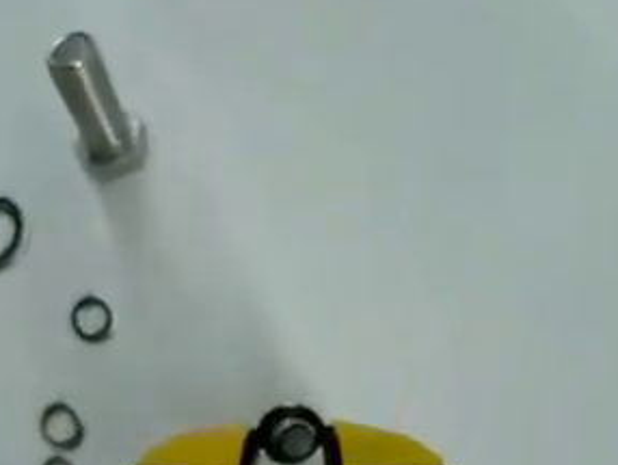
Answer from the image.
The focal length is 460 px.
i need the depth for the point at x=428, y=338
0.176 m, roughly.
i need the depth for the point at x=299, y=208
0.190 m, roughly.
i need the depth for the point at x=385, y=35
0.236 m, roughly.
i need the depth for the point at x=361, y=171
0.201 m, roughly.
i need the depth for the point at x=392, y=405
0.164 m, roughly.
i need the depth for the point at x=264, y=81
0.214 m, roughly.
